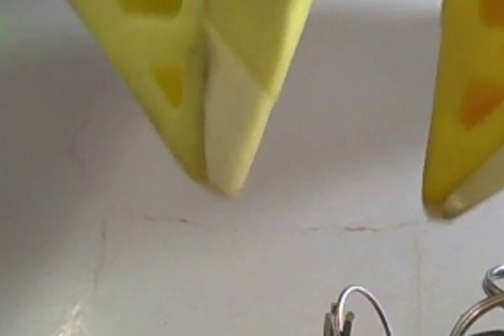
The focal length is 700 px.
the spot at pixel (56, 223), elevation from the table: 0.0 inches.
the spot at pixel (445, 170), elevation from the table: 6.7 inches.
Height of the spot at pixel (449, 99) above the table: 7.0 inches.
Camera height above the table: 9.1 inches.
